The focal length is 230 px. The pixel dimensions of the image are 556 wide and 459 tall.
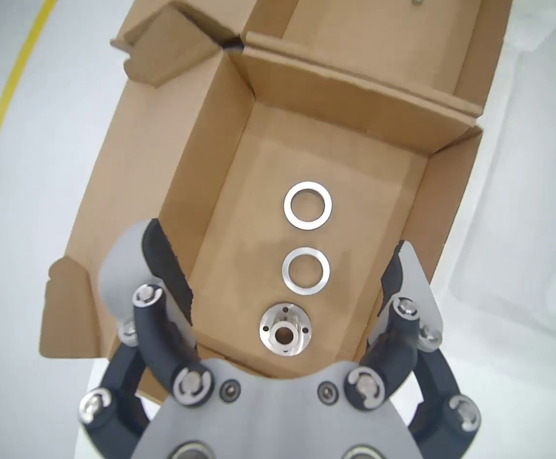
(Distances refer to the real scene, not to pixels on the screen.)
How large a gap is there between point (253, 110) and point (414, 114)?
0.536ft

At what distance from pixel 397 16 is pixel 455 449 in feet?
1.21

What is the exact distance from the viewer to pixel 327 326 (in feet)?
0.80

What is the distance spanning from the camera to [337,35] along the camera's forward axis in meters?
0.25

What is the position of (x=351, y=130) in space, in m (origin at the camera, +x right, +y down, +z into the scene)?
(0.079, -0.107, 0.246)

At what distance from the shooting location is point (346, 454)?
0.154 ft

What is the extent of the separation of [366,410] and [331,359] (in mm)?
216

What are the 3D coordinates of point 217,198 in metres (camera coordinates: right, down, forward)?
(-0.069, -0.035, 0.262)

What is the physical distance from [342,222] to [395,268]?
5.59 inches

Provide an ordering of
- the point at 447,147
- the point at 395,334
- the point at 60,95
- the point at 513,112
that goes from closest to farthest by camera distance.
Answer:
the point at 395,334 < the point at 447,147 < the point at 513,112 < the point at 60,95

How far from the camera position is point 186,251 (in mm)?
246

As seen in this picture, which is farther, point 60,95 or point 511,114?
point 60,95

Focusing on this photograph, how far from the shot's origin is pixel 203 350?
0.829 ft

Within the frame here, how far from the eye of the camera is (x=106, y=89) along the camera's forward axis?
1.329ft

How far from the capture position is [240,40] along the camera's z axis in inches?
8.02

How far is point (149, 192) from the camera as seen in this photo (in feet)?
0.74

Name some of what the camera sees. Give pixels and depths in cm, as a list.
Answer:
- flange [283, 334]: 24.5 cm

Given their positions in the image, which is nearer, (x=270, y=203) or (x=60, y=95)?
(x=270, y=203)
